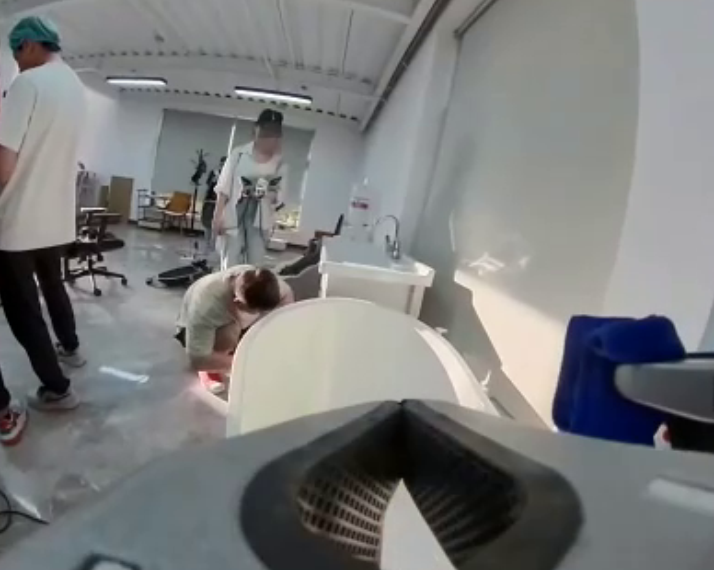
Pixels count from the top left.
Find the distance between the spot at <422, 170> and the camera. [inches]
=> Roughly 71.2 in.
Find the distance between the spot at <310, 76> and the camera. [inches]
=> Roughly 125.6 in.
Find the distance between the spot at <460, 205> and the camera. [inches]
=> Roughly 52.4 in.
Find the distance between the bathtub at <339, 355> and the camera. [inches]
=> Roughly 37.8 in.
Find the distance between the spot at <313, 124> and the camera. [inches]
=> Roughly 162.3 in.
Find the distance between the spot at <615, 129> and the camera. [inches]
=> Roughly 19.0 in.
